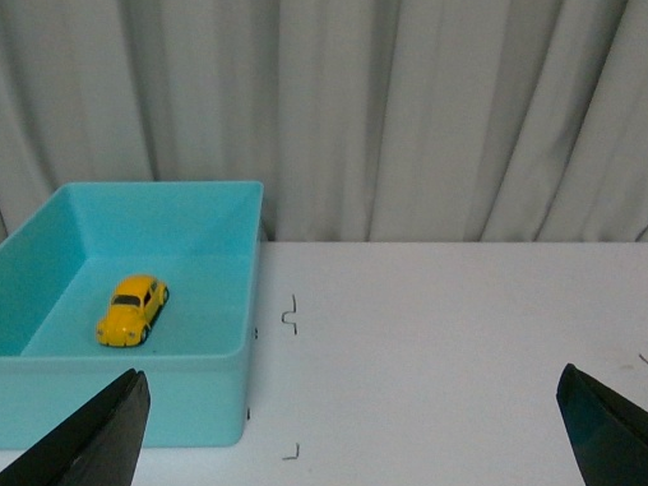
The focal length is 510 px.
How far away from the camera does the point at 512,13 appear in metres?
0.537

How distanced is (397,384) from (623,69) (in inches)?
16.09

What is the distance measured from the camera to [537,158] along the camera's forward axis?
2.020 feet

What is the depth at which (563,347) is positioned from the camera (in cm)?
52.0

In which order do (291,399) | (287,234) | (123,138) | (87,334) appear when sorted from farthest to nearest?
1. (287,234)
2. (123,138)
3. (87,334)
4. (291,399)

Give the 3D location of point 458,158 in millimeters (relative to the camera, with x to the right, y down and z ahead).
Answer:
(156, -98, 606)

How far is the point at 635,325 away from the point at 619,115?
0.232 m

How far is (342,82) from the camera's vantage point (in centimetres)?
55.2

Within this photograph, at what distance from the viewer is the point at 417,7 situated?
0.517 meters

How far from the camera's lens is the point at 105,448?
79 mm

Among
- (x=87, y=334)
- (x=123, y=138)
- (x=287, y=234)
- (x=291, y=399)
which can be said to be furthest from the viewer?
(x=287, y=234)

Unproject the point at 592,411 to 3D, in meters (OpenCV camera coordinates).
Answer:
(0.048, 0.030, 0.092)

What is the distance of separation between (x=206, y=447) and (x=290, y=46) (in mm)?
393

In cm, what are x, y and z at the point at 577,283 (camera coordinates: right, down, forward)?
(31.1, 5.1, 63.8)

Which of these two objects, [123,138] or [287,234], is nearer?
[123,138]

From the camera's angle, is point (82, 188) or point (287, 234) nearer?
point (82, 188)

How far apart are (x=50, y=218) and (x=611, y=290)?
657mm

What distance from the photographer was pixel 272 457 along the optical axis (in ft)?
1.258

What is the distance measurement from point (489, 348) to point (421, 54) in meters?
0.309

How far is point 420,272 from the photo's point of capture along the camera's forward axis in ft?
2.082

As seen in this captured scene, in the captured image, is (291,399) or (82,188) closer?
(291,399)

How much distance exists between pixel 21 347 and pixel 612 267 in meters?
0.703

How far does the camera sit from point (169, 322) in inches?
20.26
